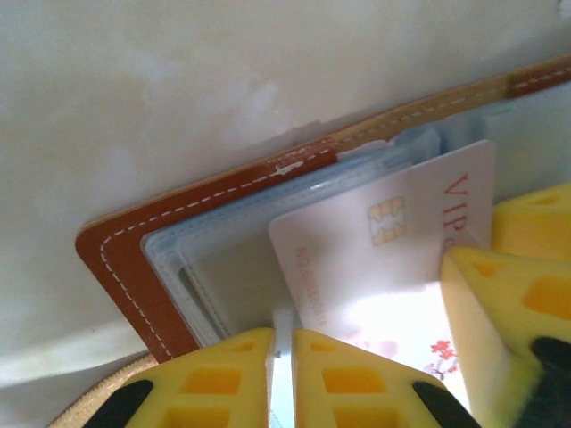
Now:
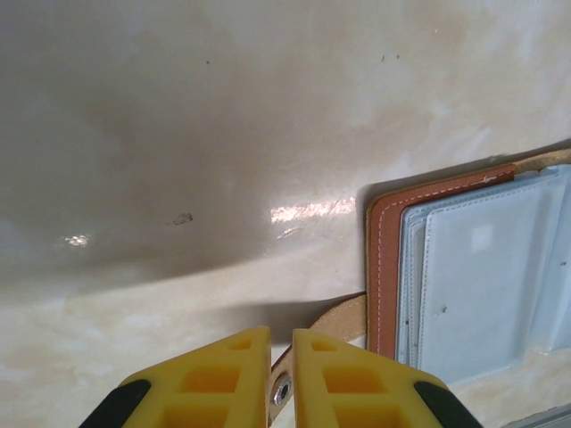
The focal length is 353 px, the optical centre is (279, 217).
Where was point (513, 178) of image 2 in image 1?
[336, 159]
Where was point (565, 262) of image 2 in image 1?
hidden
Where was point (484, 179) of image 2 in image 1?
[279, 170]
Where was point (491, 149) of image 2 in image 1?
[290, 117]
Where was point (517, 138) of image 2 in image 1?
[336, 92]
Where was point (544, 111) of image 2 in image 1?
[372, 39]
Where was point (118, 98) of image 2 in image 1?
out of view
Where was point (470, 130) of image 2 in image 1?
[234, 93]
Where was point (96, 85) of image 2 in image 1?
out of view
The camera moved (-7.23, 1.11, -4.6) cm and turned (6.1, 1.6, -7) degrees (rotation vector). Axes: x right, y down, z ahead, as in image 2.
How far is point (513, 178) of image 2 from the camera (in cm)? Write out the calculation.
Same point in image 1: (336, 159)
Lens distortion: small
With the camera's turn undone = (336, 159) rotated by (-6.1, -1.6, 7) degrees = (330, 204)
Parallax in x = 330 − 513 = -183 px
Pixels from centre = 330 − 279 = 51 px
Depth = (focal length × move right − pixels from centre × move ahead) ÷ parallax = (353 × (-7.23) − 51 × (-4.6)) ÷ (-183) = (-2552.19 − (-234.6)) ÷ (-183) = -2317.59 ÷ (-183) = 12.7 cm
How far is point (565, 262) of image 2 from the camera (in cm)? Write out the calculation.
Same point in image 1: hidden, so can't triangulate
Estimated depth ≈ 14.3 cm
